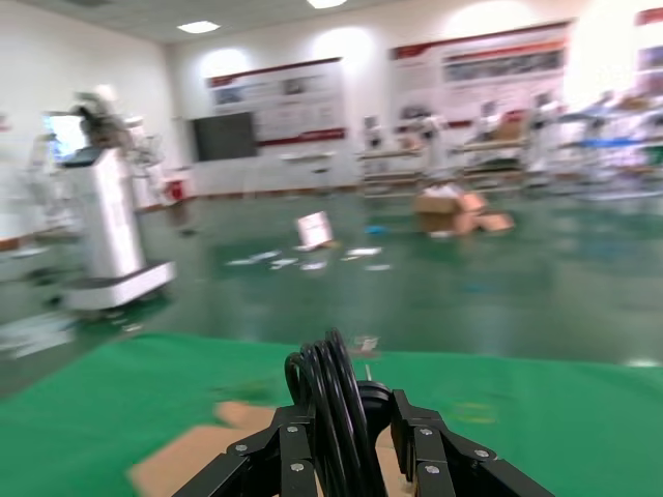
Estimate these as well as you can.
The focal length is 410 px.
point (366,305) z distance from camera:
274.1 cm
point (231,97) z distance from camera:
728.9 cm
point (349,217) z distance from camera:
556.2 cm
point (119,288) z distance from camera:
270.4 cm
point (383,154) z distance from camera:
632.7 cm
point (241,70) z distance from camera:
715.9 cm
